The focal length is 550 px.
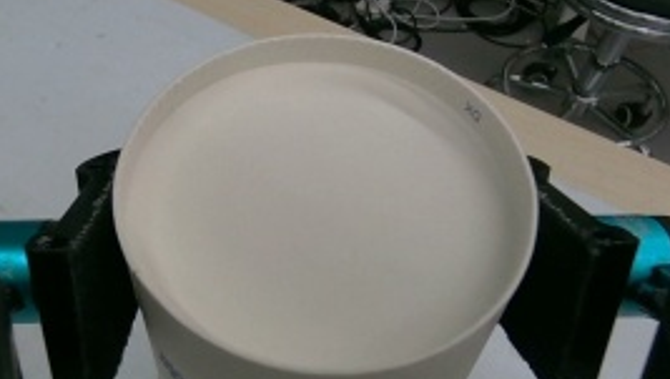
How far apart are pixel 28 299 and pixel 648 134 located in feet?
4.35

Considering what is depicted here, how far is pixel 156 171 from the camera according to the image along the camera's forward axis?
8.9cm

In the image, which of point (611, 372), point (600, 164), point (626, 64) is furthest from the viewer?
point (626, 64)

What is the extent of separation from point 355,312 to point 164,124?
47 millimetres

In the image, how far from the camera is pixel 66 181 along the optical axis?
306mm

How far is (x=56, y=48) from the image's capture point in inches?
14.98

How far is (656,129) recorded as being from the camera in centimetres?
121.4

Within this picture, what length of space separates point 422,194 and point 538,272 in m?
0.02

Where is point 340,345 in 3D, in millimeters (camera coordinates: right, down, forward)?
(1, 22, 76)

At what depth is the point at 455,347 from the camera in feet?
0.24

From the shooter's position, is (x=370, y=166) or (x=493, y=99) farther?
(x=493, y=99)

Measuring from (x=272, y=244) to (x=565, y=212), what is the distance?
0.05 metres

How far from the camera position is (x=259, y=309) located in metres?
0.08

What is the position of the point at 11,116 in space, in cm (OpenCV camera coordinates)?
(-21.2, -4.8, 33.5)

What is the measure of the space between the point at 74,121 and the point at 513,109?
29.8 cm

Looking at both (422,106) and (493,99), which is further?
(493,99)

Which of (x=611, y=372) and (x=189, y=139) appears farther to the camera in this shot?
(x=611, y=372)

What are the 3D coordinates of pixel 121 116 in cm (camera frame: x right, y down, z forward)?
(-13.9, -4.8, 34.3)

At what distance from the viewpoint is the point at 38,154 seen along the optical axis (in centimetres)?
31.7

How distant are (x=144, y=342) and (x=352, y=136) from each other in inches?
7.76

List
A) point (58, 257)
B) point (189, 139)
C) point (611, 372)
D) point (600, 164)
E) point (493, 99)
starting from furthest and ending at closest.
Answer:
point (493, 99) > point (600, 164) > point (611, 372) > point (189, 139) > point (58, 257)

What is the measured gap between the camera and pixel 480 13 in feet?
5.25

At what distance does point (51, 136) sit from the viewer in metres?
0.33
